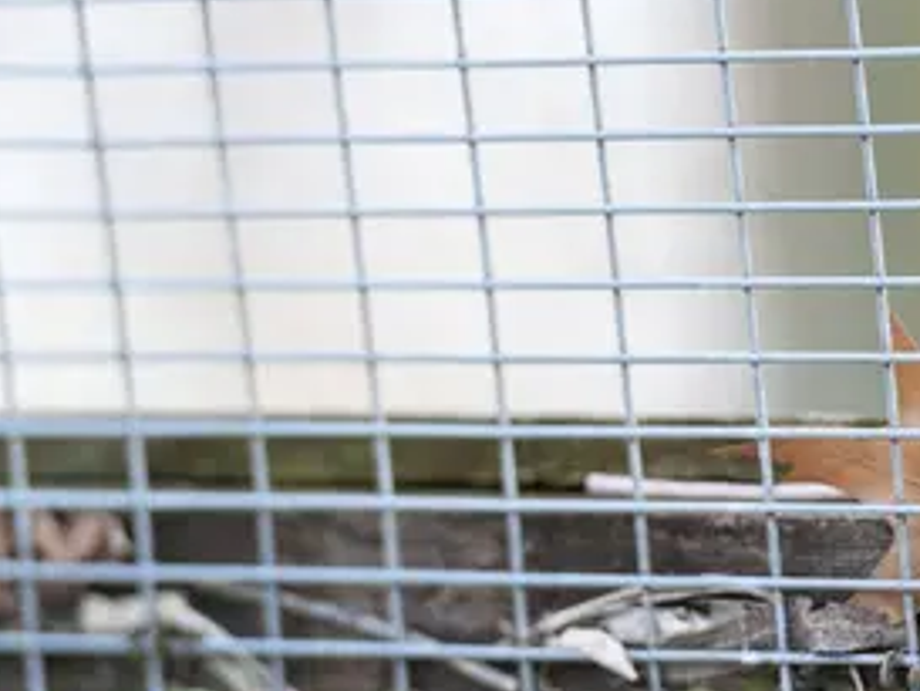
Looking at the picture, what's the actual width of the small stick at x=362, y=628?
0.3 cm

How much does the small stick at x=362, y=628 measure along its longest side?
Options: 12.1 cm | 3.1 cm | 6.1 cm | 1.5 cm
6.1 cm

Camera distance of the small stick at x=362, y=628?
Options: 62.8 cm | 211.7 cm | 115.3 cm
62.8 cm

